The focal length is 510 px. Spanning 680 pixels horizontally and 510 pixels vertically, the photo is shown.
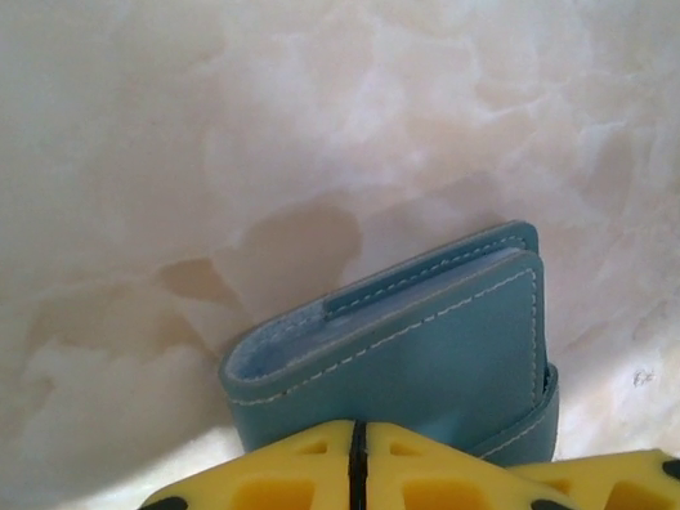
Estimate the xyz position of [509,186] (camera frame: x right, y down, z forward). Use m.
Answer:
(0.042, -0.017, 0.123)

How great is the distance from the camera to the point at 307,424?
86mm

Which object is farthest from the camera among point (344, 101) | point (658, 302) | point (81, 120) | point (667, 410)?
point (667, 410)

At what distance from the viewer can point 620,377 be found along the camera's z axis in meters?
0.180

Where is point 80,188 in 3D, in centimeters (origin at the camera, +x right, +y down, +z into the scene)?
(-3.9, -1.0, 7.6)

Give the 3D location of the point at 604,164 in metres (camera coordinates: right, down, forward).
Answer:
(0.075, -0.026, 0.141)

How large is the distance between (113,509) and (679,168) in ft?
0.608

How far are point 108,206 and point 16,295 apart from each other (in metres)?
0.019

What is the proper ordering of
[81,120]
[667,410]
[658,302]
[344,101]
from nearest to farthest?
[81,120] < [344,101] < [658,302] < [667,410]

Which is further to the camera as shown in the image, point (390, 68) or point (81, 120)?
point (390, 68)

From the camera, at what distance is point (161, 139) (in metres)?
0.080

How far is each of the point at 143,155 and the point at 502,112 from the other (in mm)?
79

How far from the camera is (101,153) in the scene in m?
0.077

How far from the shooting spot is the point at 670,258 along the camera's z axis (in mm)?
176

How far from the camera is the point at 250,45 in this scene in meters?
0.084

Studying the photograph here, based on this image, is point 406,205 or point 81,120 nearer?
point 81,120

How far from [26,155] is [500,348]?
0.299 feet

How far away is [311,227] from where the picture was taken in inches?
3.87

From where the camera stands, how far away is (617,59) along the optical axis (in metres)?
0.133

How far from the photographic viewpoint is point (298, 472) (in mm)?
70

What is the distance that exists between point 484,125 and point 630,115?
5.8 centimetres

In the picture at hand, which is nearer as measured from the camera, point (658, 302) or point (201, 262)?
point (201, 262)
